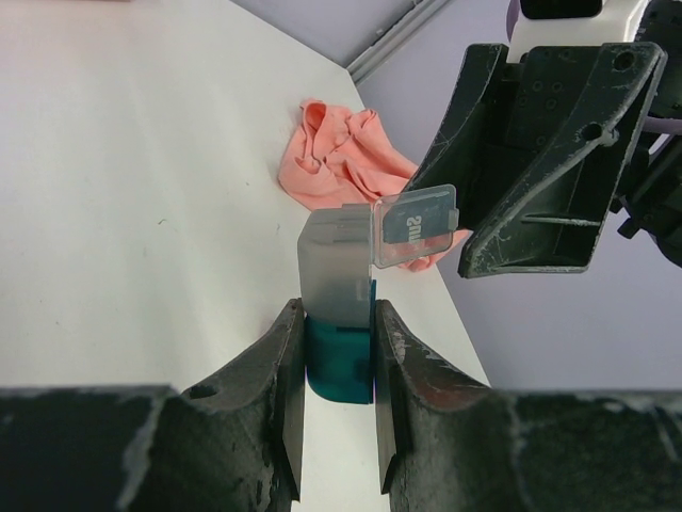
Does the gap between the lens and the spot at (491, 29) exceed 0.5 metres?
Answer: yes
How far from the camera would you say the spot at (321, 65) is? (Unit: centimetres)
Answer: Its depth is about 76.1 centimetres.
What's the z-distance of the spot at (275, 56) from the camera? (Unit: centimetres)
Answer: About 64.5 centimetres from the camera.
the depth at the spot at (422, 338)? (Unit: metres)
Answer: Maybe 0.584 metres.
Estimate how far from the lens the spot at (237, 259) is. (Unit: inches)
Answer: It's 15.5 inches away.
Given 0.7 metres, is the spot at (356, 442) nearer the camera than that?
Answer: yes
